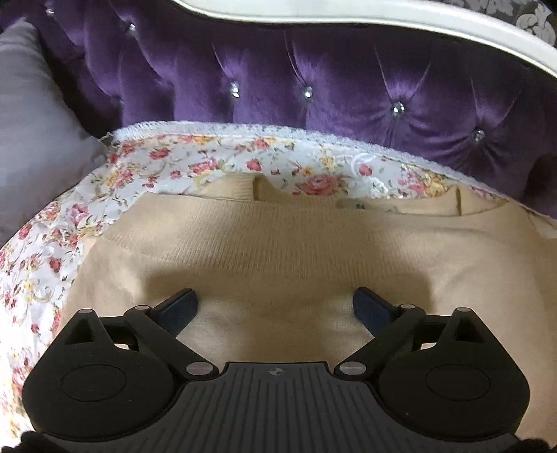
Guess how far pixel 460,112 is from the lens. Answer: Approximately 0.18 metres.
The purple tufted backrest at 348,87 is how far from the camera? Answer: The camera is 0.22 metres from the purple tufted backrest at 348,87.
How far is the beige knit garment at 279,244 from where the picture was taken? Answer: 0.16 metres or so.
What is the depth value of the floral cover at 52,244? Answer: It's about 0.17 metres away.
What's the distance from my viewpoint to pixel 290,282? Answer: It's about 0.15 metres away.
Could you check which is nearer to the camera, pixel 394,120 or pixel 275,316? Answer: Pixel 275,316, I think.
